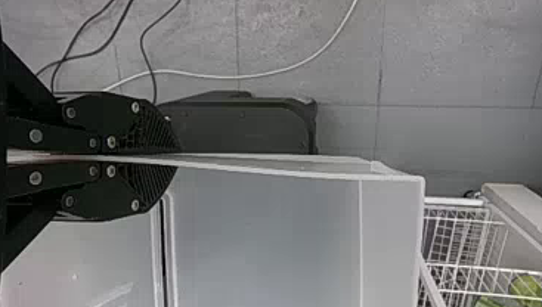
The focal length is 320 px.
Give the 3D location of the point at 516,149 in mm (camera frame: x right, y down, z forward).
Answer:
(688, -10, 883)

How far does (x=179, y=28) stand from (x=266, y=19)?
0.265 m

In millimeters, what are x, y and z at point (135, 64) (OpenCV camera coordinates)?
(-427, -281, 1011)

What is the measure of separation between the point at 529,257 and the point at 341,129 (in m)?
0.531

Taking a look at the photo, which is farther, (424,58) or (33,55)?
(33,55)

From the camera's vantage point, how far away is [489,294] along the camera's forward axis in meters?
0.520

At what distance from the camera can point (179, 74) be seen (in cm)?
99.5

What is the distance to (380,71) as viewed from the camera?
0.891 meters

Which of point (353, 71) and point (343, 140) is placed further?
point (343, 140)

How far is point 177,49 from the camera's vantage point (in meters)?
0.975

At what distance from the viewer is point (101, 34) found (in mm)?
1004

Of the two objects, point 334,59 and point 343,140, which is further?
point 343,140

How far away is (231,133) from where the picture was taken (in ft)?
2.207

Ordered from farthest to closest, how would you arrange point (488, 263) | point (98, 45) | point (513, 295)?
point (98, 45), point (488, 263), point (513, 295)

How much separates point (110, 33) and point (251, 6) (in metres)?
0.457

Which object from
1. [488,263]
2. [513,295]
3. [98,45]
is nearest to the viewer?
[513,295]

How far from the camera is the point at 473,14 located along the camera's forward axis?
2.668 feet

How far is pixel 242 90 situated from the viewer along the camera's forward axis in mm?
973

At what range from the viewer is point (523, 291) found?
1.800 feet

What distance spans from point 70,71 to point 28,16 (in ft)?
0.672

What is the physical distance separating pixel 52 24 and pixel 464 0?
1.209 metres

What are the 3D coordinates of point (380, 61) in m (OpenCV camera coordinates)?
(0.303, -0.256, 0.883)

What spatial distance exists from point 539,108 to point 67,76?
1421 millimetres
